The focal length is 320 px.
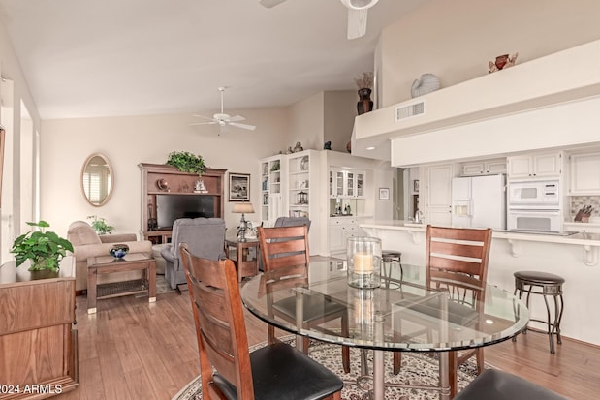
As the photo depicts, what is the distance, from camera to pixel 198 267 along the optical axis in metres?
1.16

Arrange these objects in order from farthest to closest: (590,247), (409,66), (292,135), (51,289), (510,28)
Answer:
(292,135)
(409,66)
(510,28)
(590,247)
(51,289)

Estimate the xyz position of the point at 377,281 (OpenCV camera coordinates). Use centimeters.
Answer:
(45, 47, 183)

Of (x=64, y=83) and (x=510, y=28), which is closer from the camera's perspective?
(x=510, y=28)

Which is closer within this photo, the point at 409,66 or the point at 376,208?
the point at 409,66

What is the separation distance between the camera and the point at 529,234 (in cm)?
296

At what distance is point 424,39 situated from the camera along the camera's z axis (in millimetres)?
3797

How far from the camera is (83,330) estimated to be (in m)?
2.99

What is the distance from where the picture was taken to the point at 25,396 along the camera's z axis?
1.90 metres

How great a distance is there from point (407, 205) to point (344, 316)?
7799 mm

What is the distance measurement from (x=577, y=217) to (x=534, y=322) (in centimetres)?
260

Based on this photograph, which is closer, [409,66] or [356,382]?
[356,382]

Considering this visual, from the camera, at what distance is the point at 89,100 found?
4867 millimetres

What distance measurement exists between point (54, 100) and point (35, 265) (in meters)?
3.49

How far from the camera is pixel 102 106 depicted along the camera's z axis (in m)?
5.33

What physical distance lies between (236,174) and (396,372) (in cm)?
627

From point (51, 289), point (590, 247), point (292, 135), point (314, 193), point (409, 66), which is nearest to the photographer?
point (51, 289)

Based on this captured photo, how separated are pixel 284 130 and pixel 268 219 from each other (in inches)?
94.8

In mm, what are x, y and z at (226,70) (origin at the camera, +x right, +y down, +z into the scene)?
(-1056, -1864, 4607)

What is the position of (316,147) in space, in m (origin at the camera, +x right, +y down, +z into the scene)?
(0.39, -1.22, 7.45)

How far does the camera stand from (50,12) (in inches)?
96.0

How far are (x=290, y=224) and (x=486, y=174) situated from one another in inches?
135

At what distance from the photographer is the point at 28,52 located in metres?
3.12
